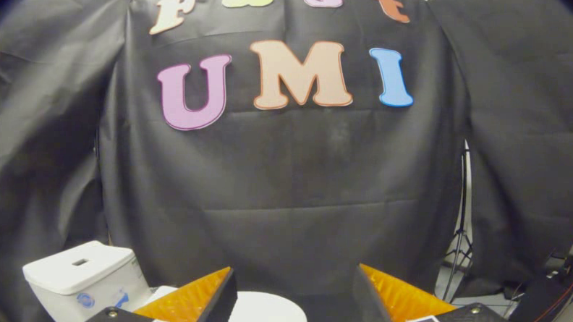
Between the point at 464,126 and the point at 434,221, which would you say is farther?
the point at 464,126

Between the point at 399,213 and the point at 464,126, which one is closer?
the point at 399,213

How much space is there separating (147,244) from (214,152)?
50.8 cm

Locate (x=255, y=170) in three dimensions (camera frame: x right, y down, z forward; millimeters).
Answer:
(-105, 36, 805)

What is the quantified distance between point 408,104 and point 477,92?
466 mm

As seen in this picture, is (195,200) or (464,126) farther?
(464,126)

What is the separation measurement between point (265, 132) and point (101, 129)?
2.200 feet

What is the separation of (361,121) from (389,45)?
1.582 ft

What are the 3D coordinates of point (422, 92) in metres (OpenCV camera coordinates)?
(0.582, -0.355, 0.876)

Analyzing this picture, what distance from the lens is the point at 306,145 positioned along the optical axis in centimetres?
81.9

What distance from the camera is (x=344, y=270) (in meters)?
0.756

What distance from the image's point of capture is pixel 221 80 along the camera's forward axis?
824mm

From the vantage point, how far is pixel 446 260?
3.051ft

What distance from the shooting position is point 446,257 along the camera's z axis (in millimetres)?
931

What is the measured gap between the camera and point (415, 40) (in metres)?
0.914

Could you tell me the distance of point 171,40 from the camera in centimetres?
84.2

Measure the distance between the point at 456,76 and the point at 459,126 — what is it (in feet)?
1.071

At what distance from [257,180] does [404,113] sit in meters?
0.651

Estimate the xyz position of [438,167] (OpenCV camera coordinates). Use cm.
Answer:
(62.0, 1.7, 82.8)

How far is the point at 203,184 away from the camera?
795 mm

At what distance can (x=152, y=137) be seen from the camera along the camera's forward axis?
0.808m
